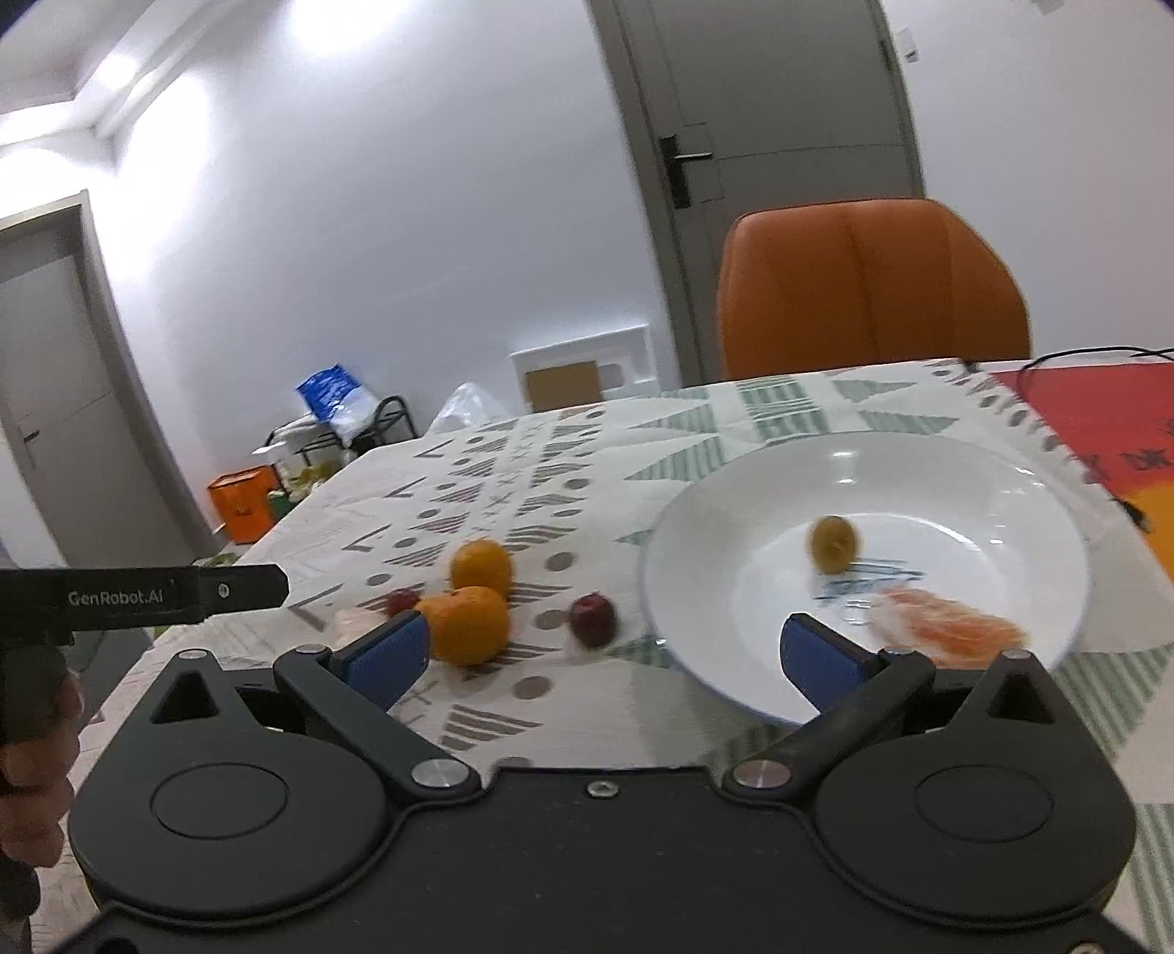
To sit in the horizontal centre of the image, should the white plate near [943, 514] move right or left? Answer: Left.
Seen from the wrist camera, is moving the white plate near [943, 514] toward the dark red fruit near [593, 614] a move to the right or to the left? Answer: Left.
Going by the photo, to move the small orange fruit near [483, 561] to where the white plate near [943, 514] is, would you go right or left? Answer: Right.
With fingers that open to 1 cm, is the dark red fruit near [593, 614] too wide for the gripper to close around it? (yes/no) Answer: Yes.
